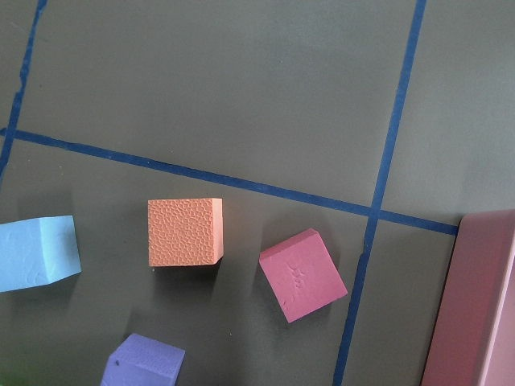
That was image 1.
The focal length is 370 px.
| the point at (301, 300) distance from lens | 33.2cm |
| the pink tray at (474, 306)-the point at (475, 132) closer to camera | the pink tray at (474, 306) |
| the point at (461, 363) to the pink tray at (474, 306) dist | 5.1cm |
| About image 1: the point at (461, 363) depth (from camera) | 31.9cm |
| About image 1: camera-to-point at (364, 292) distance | 38.8cm |
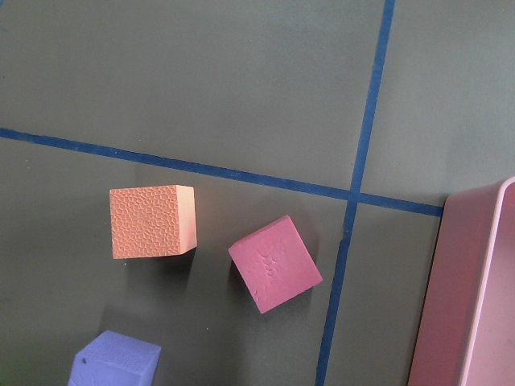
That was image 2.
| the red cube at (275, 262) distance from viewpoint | 31.5cm |
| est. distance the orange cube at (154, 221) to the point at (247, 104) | 14.9cm |
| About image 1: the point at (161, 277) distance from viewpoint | 39.5cm |
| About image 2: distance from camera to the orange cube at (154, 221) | 31.8cm |
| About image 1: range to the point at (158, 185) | 39.7cm |
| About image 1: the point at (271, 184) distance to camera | 39.3cm |
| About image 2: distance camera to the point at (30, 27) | 38.8cm |
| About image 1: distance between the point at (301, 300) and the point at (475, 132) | 25.3cm |
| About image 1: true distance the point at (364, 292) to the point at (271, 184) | 14.9cm |
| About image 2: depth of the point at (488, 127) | 36.4cm |
